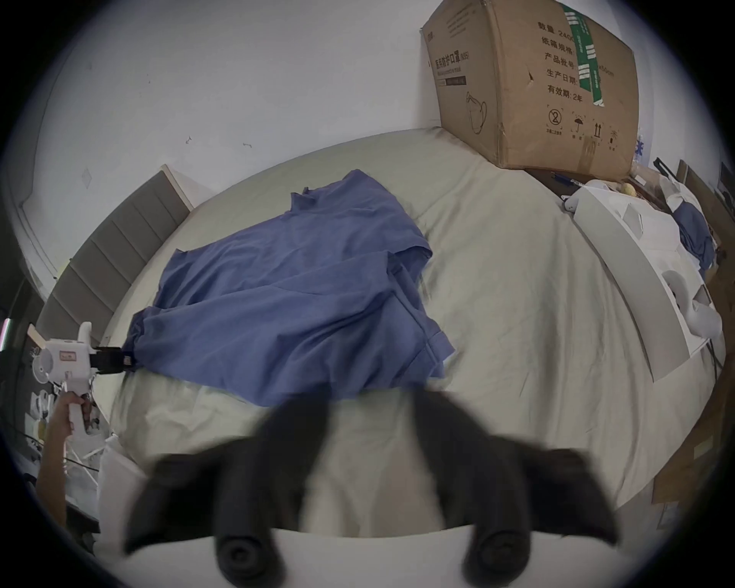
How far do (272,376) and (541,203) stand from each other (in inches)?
17.63

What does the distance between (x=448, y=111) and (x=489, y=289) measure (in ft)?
2.713

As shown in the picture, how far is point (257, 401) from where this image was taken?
15.1 centimetres

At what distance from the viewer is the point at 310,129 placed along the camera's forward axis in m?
0.804

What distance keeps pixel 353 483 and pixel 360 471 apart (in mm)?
12

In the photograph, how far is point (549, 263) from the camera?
198mm

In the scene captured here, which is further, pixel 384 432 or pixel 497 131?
pixel 497 131

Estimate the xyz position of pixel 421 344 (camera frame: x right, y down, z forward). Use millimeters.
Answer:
(39, 36, 152)

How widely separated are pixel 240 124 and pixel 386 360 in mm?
1239

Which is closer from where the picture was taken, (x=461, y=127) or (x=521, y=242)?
(x=521, y=242)

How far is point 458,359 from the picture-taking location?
6.50 inches

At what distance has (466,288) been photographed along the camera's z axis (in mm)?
206

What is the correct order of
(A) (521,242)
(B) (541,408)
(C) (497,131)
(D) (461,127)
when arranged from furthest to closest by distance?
(D) (461,127) > (C) (497,131) > (A) (521,242) > (B) (541,408)

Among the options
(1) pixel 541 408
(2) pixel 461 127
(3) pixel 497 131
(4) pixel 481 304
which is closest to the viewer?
(1) pixel 541 408

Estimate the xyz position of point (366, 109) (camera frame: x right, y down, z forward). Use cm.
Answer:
(-0.2, -81.9, 73.7)

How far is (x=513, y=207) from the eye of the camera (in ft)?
0.904

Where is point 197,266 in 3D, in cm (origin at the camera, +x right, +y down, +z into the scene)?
(-38.7, -6.4, 39.7)

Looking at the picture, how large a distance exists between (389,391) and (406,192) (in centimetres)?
33.4

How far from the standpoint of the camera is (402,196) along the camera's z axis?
0.354m

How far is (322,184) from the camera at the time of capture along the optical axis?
0.491 meters

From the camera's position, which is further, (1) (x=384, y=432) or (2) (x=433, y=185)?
(2) (x=433, y=185)

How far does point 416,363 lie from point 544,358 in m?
0.117

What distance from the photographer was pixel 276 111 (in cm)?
71.9
